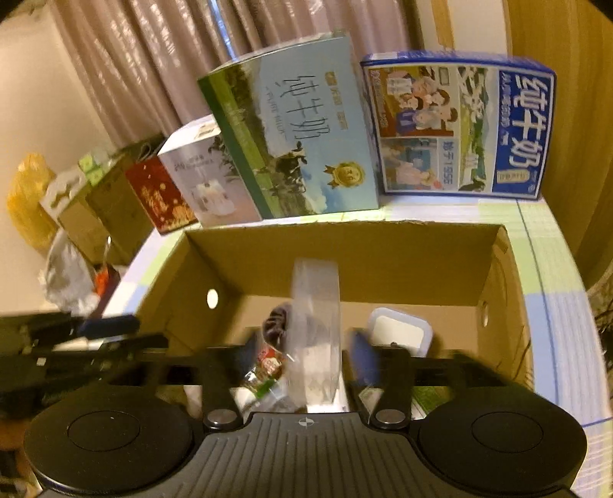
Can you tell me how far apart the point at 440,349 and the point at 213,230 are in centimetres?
28.0

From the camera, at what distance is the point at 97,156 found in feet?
3.403

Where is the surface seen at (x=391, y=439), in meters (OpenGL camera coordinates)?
(0.018, -0.036, -0.050)

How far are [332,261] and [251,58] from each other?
0.885 feet

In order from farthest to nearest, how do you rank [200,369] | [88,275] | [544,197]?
1. [88,275]
2. [544,197]
3. [200,369]

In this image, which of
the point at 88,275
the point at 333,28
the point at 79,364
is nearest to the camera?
the point at 79,364

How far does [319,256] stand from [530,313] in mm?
265

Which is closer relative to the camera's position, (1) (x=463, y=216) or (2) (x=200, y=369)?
(2) (x=200, y=369)

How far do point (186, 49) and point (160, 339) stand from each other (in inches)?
56.78

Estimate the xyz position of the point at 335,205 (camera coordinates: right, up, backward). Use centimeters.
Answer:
(4.8, 9.7, -45.8)

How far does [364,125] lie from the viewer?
340 millimetres

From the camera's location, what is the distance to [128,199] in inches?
43.31

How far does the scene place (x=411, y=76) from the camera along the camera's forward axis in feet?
0.983

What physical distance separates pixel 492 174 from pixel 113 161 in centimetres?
142.3

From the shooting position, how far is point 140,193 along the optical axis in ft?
1.622

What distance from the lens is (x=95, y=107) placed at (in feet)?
4.111

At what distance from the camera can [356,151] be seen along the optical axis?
374 mm

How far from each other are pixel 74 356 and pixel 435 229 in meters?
0.280

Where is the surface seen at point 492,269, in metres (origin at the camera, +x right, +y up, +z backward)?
(0.165, -0.003, -0.217)

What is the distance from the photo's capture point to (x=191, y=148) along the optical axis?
403 mm

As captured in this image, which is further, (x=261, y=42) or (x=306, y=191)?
(x=261, y=42)

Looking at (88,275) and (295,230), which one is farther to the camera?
(88,275)

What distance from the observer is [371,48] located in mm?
951
